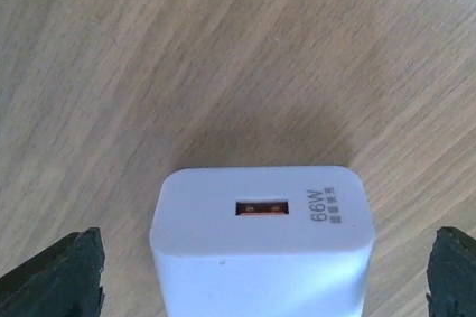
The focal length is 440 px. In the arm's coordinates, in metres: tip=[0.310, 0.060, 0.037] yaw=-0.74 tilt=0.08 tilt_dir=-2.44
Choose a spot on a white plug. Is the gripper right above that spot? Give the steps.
White plug: pixel (263, 248)
Going straight down, the gripper lands at: (263, 256)
Gap right in the image: about 0.000 m
Gap up in the image: about 0.004 m
Image right, in the arm's axes = (cos(yaw), sin(yaw)) = (cos(-0.74), sin(-0.74)) = (0.738, -0.674)
Image up, in the arm's axes = (-sin(yaw), cos(yaw)) = (0.674, 0.738)
Move = gap right * image right + gap up * image up = 0.000 * (0.738, -0.674) + 0.004 * (0.674, 0.738) = (0.003, 0.003) m
New position = tip + move = (0.310, 0.060) + (0.003, 0.003) = (0.313, 0.063) m
Distance to move = sqrt(0.003^2 + 0.003^2) = 0.004 m
Lined up (within 0.02 m)? 0.004 < 0.02, so yes
